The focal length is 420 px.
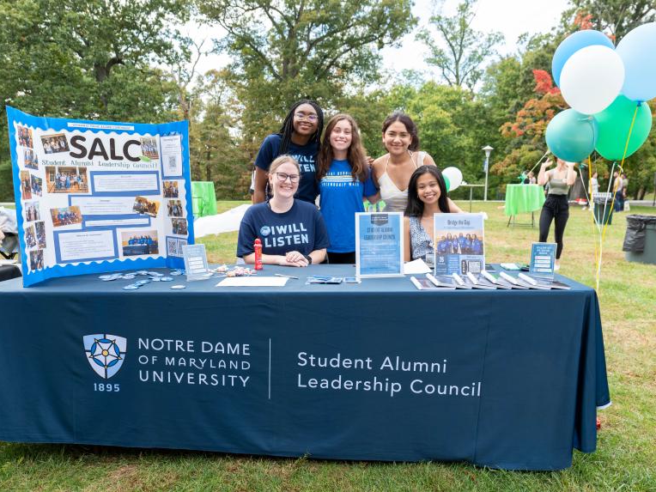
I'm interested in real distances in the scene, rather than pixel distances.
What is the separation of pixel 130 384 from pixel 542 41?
2968 cm

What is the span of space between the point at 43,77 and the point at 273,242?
18254 millimetres

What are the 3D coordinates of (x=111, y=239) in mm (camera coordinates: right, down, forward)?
(-1146, -32, 2276)

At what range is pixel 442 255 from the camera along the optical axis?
81.9 inches

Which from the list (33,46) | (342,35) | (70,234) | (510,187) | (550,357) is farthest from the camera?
(342,35)

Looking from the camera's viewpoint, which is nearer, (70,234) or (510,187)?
(70,234)

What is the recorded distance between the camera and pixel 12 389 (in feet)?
6.46

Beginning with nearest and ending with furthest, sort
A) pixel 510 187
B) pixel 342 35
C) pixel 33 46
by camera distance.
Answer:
pixel 510 187
pixel 33 46
pixel 342 35

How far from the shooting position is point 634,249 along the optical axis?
6545 millimetres

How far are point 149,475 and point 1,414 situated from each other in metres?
0.74

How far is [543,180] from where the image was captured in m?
5.88

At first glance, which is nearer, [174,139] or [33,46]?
[174,139]

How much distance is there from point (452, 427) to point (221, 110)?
2947 cm

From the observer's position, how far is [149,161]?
2.29 m

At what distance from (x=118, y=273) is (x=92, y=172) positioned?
0.53 meters

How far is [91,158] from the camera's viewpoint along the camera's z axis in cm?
217

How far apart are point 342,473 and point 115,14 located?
2014 cm

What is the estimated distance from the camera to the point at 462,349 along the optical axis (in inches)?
72.2

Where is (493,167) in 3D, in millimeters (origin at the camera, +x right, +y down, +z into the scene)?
(9661, -4568, 24498)

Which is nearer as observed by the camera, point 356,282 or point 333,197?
point 356,282

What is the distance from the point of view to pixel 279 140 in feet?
9.77

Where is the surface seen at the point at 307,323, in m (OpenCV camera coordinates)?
(-0.09, 0.34, 1.87)

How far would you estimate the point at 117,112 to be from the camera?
16.0 metres
